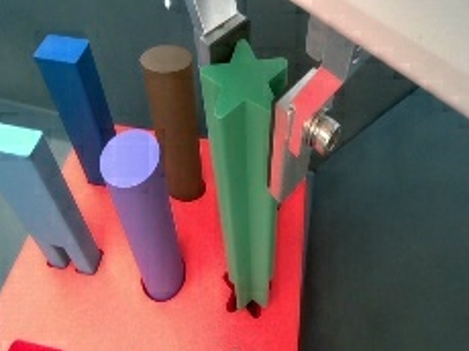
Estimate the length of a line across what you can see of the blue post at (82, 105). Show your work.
Physical size: about 3.5 cm
Opposite edges: (60, 116), (104, 96)
Apparent size = sqrt((104 - 60)^2 + (116 - 96)^2) = 48 px
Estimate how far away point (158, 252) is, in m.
0.20
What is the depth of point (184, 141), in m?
0.24
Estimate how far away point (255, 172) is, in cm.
14.6
